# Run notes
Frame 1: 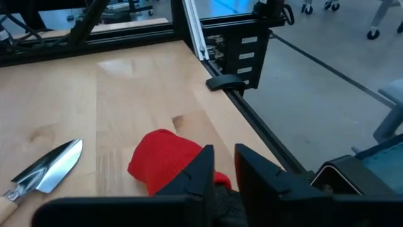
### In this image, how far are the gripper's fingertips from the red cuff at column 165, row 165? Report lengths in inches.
2.3

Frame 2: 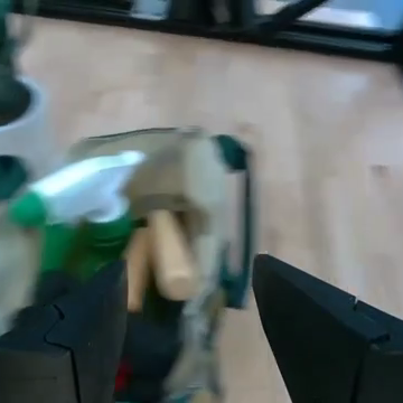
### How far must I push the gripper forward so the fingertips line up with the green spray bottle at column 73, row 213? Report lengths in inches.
3.6

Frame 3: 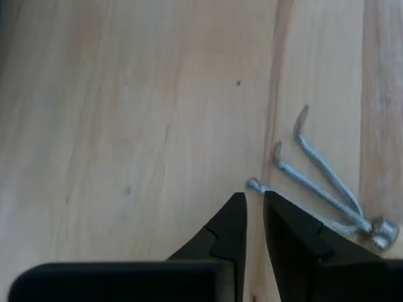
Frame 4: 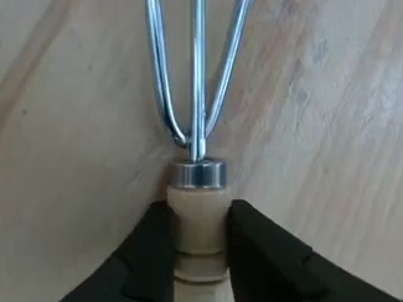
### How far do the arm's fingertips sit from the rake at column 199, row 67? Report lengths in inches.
1.6

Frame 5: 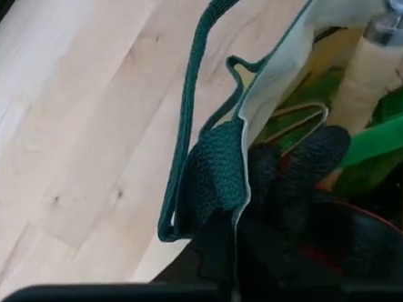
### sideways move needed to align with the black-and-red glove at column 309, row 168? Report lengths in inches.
1.2 right

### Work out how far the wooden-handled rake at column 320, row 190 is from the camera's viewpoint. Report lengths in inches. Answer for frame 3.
4.9

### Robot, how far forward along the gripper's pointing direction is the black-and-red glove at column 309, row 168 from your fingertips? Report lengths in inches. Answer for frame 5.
0.3

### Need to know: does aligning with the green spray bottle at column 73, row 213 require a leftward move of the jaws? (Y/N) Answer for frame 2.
Y

